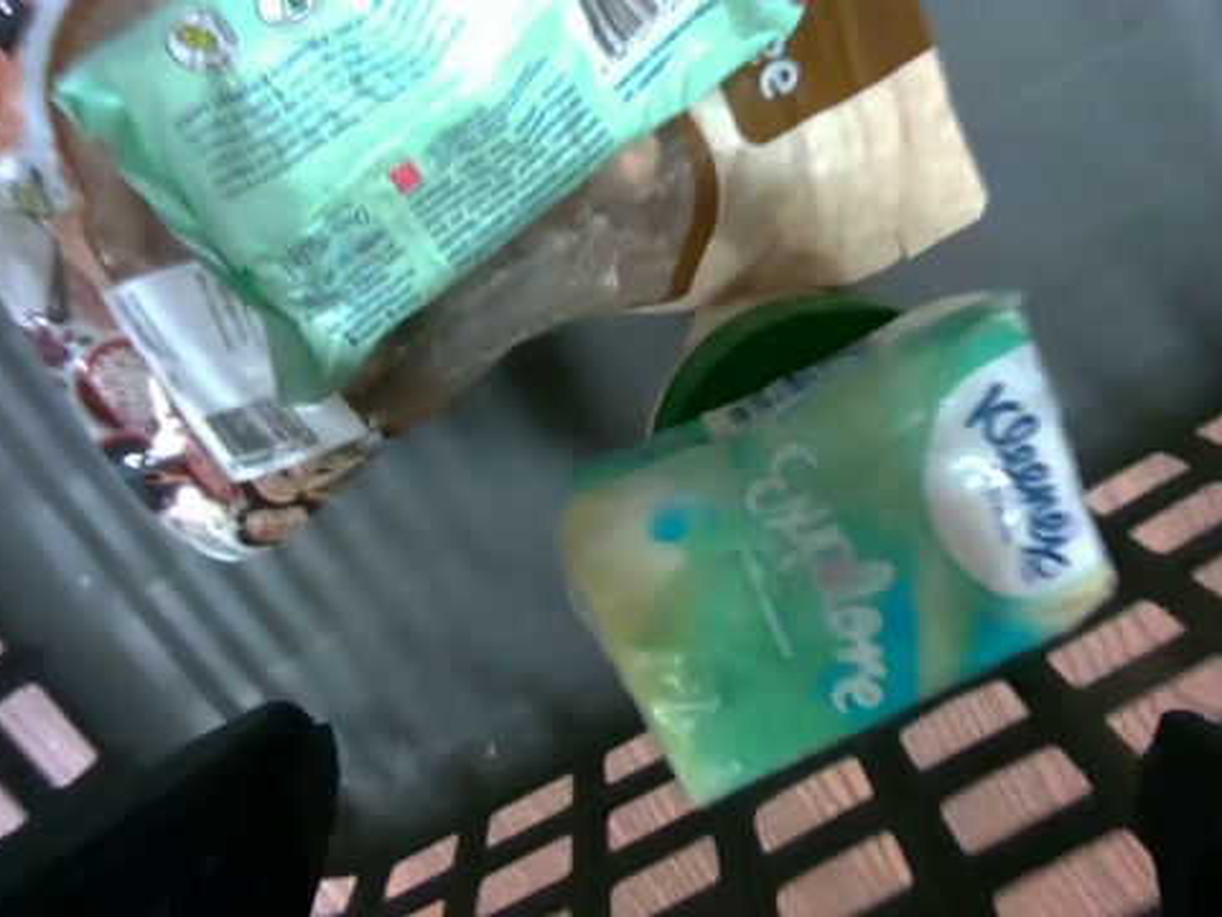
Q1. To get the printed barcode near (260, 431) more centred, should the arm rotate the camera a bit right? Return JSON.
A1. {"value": "no"}

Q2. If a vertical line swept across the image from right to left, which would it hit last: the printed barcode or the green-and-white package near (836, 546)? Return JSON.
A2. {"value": "the printed barcode"}

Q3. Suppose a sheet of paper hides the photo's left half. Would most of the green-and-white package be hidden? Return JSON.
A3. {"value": "no"}

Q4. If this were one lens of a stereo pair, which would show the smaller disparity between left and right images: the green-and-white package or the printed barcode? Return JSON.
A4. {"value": "the printed barcode"}

